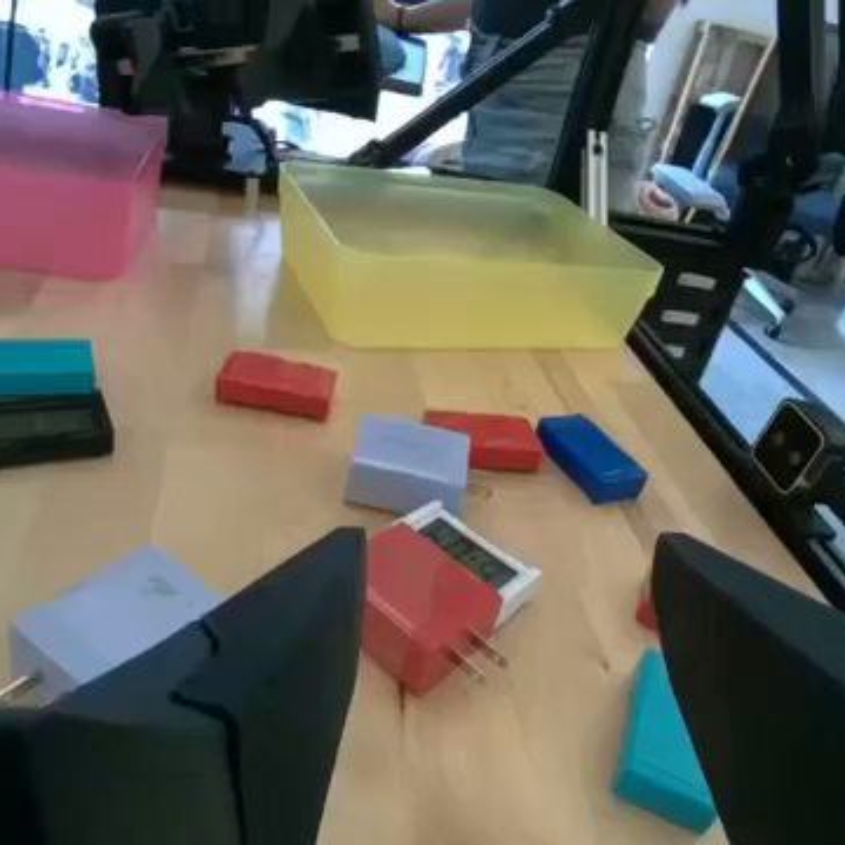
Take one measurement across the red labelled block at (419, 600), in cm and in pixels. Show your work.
Real span: about 4.8 cm
Opposite edges: (374, 658), (451, 561)
Span in the image = sqrt((451 - 374)^2 + (658 - 561)^2) = 124 px
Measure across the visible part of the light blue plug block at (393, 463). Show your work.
Real span: about 5.4 cm
Opposite edges: (352, 455), (465, 479)
Span in the image = sqrt((465 - 352)^2 + (479 - 455)^2) = 116 px
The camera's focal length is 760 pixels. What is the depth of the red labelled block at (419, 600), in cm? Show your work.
Depth = focal length * real span / span in the image = 760 * 4.8 / 124 = 29.4 cm
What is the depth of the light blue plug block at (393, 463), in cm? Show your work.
Depth = focal length * real span / span in the image = 760 * 5.4 / 116 = 35.4 cm
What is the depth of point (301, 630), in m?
0.07
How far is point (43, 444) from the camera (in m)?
0.34
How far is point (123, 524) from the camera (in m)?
0.32
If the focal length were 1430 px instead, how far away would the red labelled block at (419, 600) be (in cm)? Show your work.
Depth = focal length * real span / span in the image = 1430 * 4.8 / 124 = 55.4 cm
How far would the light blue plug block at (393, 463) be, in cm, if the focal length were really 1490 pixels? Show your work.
Depth = focal length * real span / span in the image = 1490 * 5.4 / 116 = 69.4 cm
